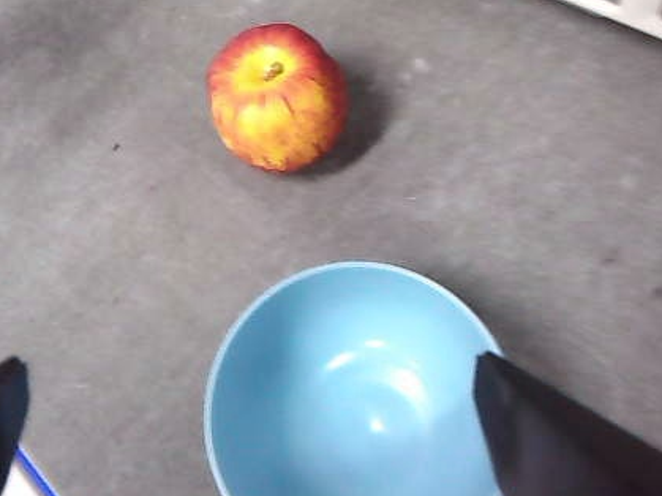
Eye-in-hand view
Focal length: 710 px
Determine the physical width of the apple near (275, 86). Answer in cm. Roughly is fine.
8 cm
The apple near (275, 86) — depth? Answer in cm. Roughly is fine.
35 cm
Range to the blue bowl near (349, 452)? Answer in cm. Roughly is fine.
31 cm
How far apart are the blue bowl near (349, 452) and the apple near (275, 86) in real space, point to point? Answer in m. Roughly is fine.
0.17 m
